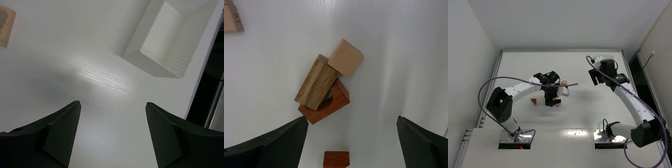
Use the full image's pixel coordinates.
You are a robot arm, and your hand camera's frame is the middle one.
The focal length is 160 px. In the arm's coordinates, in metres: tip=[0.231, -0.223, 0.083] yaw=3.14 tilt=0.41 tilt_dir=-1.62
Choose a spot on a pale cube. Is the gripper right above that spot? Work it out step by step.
Pale cube: at (345, 57)
Where the gripper would land: (352, 85)
Error right in the image ≈ -0.006 m
Error up in the image ≈ 0.045 m
Image right, in the arm's axes = (cos(yaw), sin(yaw)) = (cos(3.14), sin(3.14)) = (-1.000, 0.002)
Image up, in the arm's axes = (-sin(yaw), cos(yaw)) = (-0.002, -1.000)
Move = error right × image right + error up × image up = -0.006 × (-1.000, 0.002) + 0.045 × (-0.002, -1.000) = (0.006, -0.045) m
New position = tip + move = (0.231, -0.223) + (0.006, -0.045) = (0.237, -0.268) m
Distance to move = √(0.006² + (-0.045)²) = 0.045 m
Lined up (within 0.02 m)? 0.045 ≥ 0.02, so no
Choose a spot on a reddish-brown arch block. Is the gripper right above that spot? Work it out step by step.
Reddish-brown arch block: at (333, 106)
Where the gripper would land: (352, 85)
Error right in the image ≈ -0.024 m
Error up in the image ≈ -0.016 m
Image right, in the arm's axes = (cos(yaw), sin(yaw)) = (cos(3.14), sin(3.14)) = (-1.000, 0.002)
Image up, in the arm's axes = (-sin(yaw), cos(yaw)) = (-0.002, -1.000)
Move = error right × image right + error up × image up = -0.024 × (-1.000, 0.002) + (-0.016) × (-0.002, -1.000) = (0.024, 0.016) m
New position = tip + move = (0.231, -0.223) + (0.024, 0.016) = (0.255, -0.207) m
Distance to move = √(0.024² + 0.016²) = 0.029 m
Lined up (within 0.02 m)? 0.029 ≥ 0.02, so no
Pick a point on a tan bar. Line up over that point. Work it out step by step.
Tan bar: at (315, 84)
Where the gripper would land: (352, 85)
Error right in the image ≈ -0.042 m
Error up in the image ≈ 0.016 m
Image right, in the arm's axes = (cos(yaw), sin(yaw)) = (cos(3.14), sin(3.14)) = (-1.000, 0.002)
Image up, in the arm's axes = (-sin(yaw), cos(yaw)) = (-0.002, -1.000)
Move = error right × image right + error up × image up = -0.042 × (-1.000, 0.002) + 0.016 × (-0.002, -1.000) = (0.042, -0.016) m
New position = tip + move = (0.231, -0.223) + (0.042, -0.016) = (0.273, -0.239) m
Distance to move = √(0.042² + (-0.016)²) = 0.045 m
Already lined up (within 0.02 m)? 0.045 ≥ 0.02, so no
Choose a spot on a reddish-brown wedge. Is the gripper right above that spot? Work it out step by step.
Reddish-brown wedge: at (335, 164)
Where the gripper would land: (352, 85)
Error right in the image ≈ -0.029 m
Error up in the image ≈ -0.122 m
Image right, in the arm's axes = (cos(yaw), sin(yaw)) = (cos(3.14), sin(3.14)) = (-1.000, 0.002)
Image up, in the arm's axes = (-sin(yaw), cos(yaw)) = (-0.002, -1.000)
Move = error right × image right + error up × image up = -0.029 × (-1.000, 0.002) + (-0.122) × (-0.002, -1.000) = (0.029, 0.122) m
New position = tip + move = (0.231, -0.223) + (0.029, 0.122) = (0.260, -0.101) m
Distance to move = √(0.029² + 0.122²) = 0.125 m
Lined up (within 0.02 m)? 0.125 ≥ 0.02, so no
